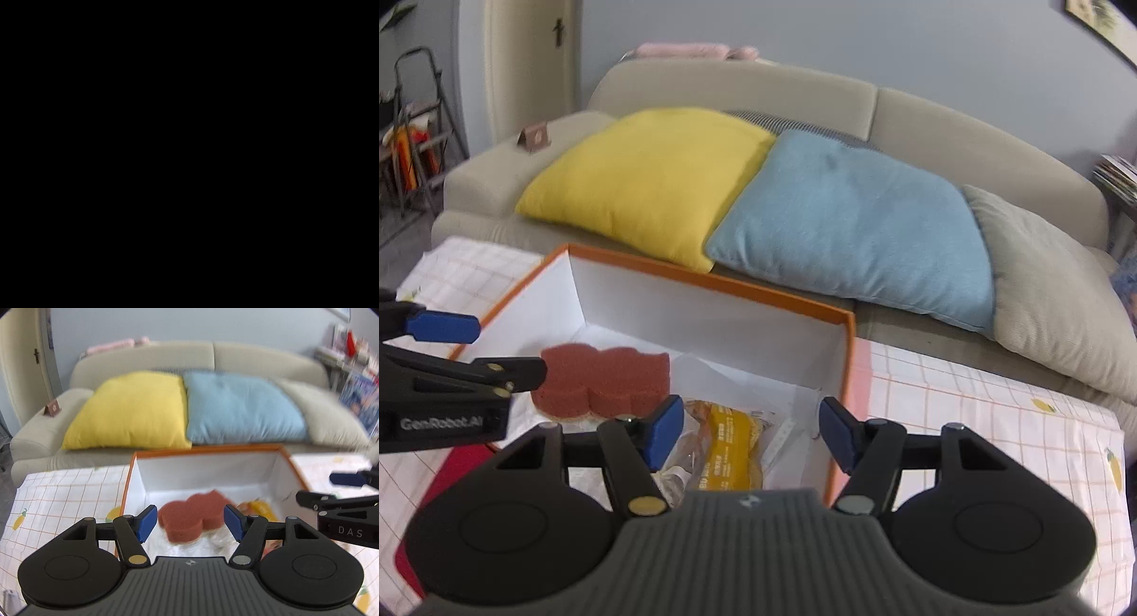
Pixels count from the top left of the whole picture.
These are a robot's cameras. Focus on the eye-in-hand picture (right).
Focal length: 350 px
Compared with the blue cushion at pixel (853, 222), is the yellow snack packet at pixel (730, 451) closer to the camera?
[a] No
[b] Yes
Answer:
[b] Yes
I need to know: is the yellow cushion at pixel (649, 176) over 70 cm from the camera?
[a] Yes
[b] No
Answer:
[b] No
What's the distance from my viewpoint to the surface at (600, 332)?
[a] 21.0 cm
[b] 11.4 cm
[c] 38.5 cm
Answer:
[c] 38.5 cm
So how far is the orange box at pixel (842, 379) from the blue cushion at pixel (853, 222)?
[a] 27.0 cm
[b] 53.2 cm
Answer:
[a] 27.0 cm
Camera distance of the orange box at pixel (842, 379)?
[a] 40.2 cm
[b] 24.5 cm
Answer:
[b] 24.5 cm
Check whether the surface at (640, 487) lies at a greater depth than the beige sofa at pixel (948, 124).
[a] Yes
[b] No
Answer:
[b] No
